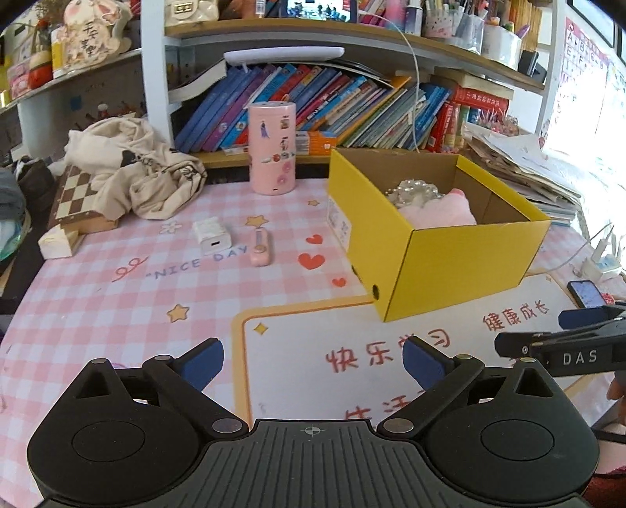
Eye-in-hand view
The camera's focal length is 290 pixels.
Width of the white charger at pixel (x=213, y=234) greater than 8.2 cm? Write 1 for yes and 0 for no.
0

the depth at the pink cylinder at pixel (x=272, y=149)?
45.9 cm

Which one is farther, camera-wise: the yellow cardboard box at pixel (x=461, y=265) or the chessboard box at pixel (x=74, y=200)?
the chessboard box

